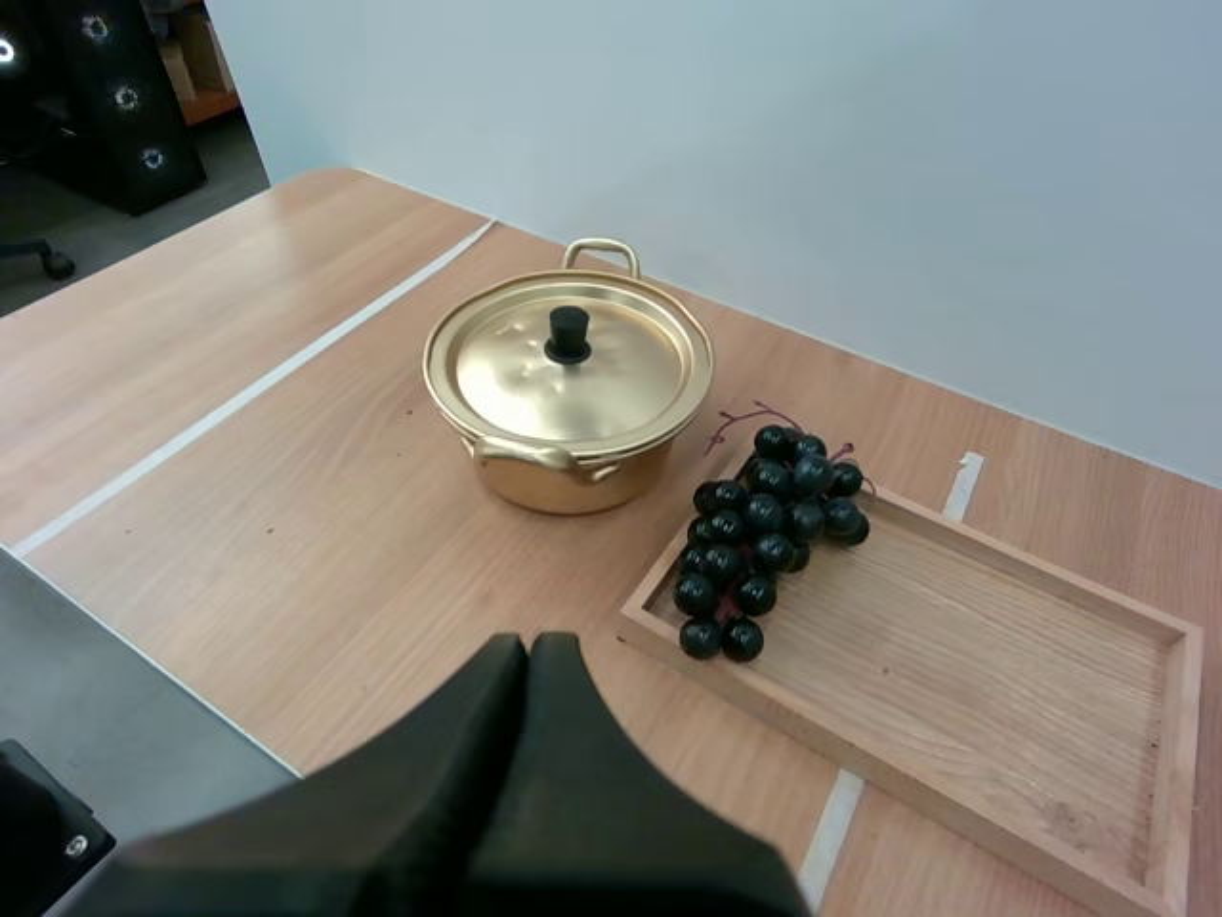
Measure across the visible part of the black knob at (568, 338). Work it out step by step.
Physical size ≈ 3.2 cm
Endpoints: (568, 306), (568, 363)
Apparent size = 363 - 306 = 57 px
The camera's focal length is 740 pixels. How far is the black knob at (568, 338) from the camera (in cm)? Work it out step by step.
Distance from the camera = focal length * physical size / apparent size = 740 * 3.2 / 57 = 41.5 cm
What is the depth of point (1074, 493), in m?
0.474
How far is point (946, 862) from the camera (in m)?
0.320
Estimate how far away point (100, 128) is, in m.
1.814
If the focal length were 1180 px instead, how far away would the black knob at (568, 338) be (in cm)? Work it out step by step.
Distance from the camera = focal length * physical size / apparent size = 1180 * 3.2 / 57 = 66.2 cm
